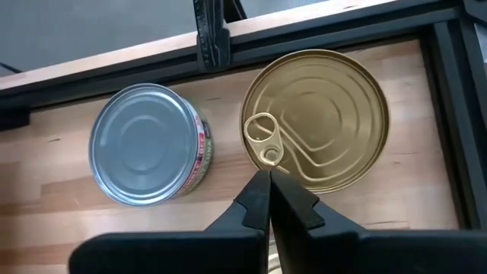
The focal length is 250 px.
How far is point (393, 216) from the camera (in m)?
0.161
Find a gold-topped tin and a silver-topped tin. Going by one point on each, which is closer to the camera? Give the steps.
Gold-topped tin: at (316, 118), depth ≈ 15.1 cm
Silver-topped tin: at (148, 144), depth ≈ 17.1 cm
Comparison: 15.1 < 17.1
Closer to the camera: gold-topped tin
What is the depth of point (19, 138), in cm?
24.2
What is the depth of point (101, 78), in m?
0.211
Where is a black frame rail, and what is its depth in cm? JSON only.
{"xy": [449, 98], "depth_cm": 14.6}
